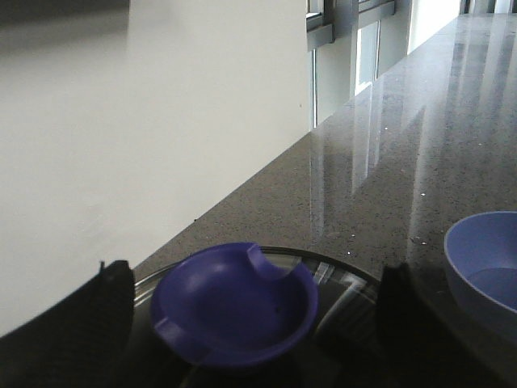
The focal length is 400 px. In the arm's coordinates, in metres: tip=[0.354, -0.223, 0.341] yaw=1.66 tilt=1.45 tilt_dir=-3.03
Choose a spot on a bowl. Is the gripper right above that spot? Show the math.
Bowl: pixel (229, 310)
Spot straight below the gripper: (268, 355)
Gap right in the image ≈ -0.014 m
Gap up in the image ≈ 0.022 m
Image right, in the arm's axes = (cos(yaw), sin(yaw)) = (cos(1.66), sin(1.66)) = (-0.089, 0.996)
Image up, in the arm's axes = (-sin(yaw), cos(yaw)) = (-0.996, -0.089)
Move = gap right * image right + gap up * image up = -0.014 * (-0.089, 0.996) + 0.022 * (-0.996, -0.089) = (-0.021, -0.016) m
Target = tip + move = (0.354, -0.223) + (-0.021, -0.016) = (0.333, -0.239) m
Distance to move = sqrt((-0.021)^2 + (-0.016)^2) = 0.026 m
Lined up (within 0.02 m)? 0.026 >= 0.02, so no
